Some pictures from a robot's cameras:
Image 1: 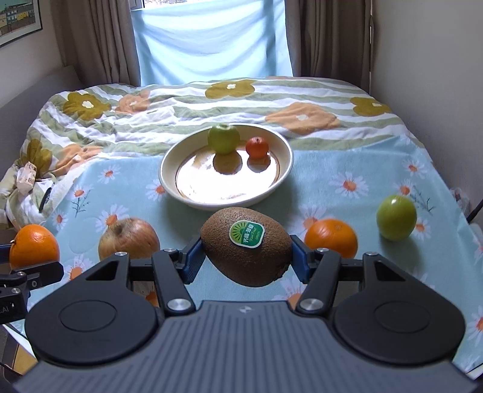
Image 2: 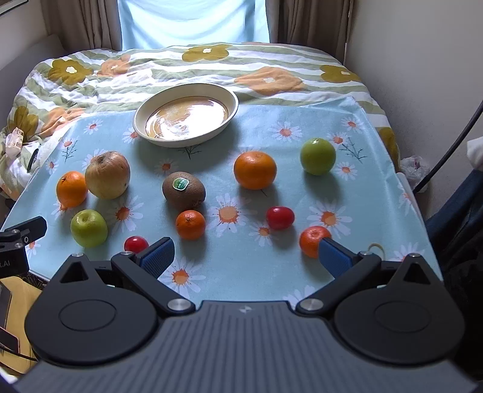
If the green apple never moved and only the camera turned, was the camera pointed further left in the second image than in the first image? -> No.
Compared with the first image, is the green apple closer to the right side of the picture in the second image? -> No.
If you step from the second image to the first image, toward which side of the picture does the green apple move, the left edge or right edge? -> Right edge.
